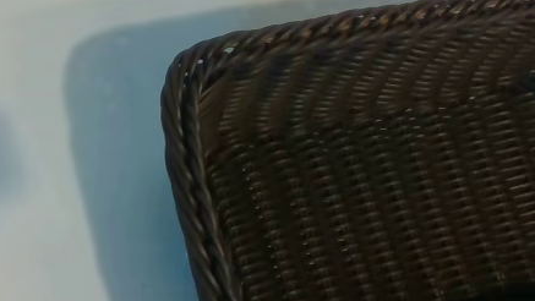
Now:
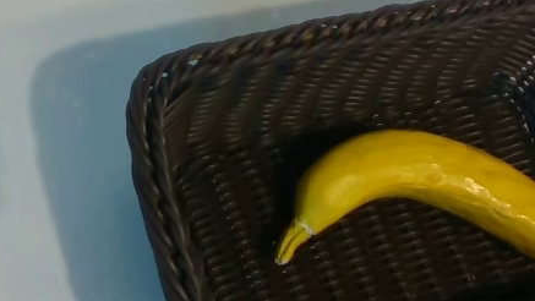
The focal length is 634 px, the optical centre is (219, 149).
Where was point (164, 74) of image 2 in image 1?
[200, 60]
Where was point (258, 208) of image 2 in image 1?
[288, 199]
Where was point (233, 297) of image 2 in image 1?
[259, 287]
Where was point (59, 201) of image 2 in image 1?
[90, 185]
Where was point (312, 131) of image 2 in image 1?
[344, 123]
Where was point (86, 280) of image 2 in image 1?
[115, 264]
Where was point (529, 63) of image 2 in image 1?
out of view
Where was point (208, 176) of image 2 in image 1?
[238, 165]
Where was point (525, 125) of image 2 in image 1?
out of view
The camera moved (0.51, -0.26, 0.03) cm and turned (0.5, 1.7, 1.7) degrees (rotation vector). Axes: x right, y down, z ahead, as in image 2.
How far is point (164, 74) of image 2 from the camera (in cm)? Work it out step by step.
Match in image 1: (200, 60)
Lens distortion: small
Corrected for the turn = (200, 60) rotated by (-0.5, -1.7, -1.7) degrees = (179, 66)
Shift in x = 179 - 164 = 15 px
Pixels from centre = 179 - 219 = -40 px
Depth = (focal length × move right - pixels from centre × move ahead) / shift = (634 × 0.51 - (-40) × 0.03) / 15 = (323.34 - (-1.2)) / 15 = 324.54 / 15 = 21.6 cm
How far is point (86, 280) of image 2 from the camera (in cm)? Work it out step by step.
Match in image 1: (115, 264)
Lens distortion: small
Corrected for the turn = (115, 264) rotated by (-0.5, -1.7, -1.7) degrees = (99, 274)
Shift in x = 99 - 86 = 13 px
Pixels from centre = 99 - 219 = -120 px
Depth = (focal length × move right - pixels from centre × move ahead) / shift = (634 × 0.51 - (-120) × 0.03) / 13 = (323.34 - (-3.6)) / 13 = 326.94 / 13 = 25.1 cm
